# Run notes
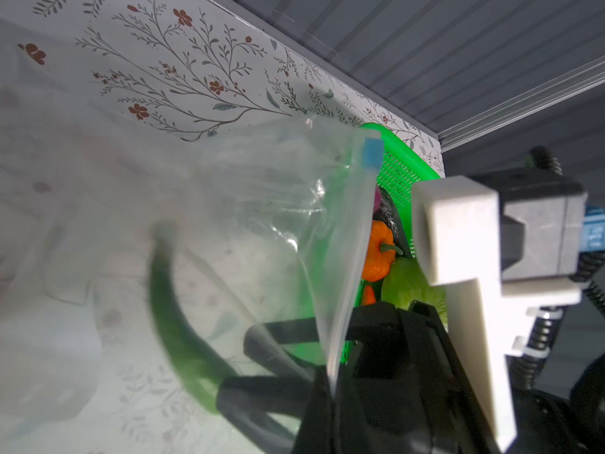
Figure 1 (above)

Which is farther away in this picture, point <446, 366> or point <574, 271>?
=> point <446, 366>
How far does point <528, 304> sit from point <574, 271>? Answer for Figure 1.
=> 16 mm
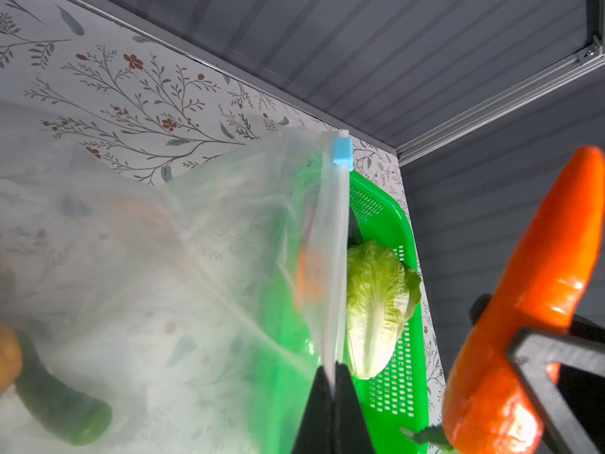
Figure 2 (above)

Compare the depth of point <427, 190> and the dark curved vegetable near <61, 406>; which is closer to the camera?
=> the dark curved vegetable near <61, 406>
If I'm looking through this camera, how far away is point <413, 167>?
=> 757 mm
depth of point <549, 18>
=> 410 mm
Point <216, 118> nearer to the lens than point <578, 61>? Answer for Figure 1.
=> yes
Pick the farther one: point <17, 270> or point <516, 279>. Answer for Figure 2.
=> point <17, 270>
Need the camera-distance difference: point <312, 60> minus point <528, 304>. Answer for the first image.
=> 360 mm
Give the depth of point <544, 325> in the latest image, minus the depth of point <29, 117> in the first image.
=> -122 mm
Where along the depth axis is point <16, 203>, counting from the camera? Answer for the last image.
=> 256 mm
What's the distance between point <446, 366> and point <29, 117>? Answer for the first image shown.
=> 322 mm
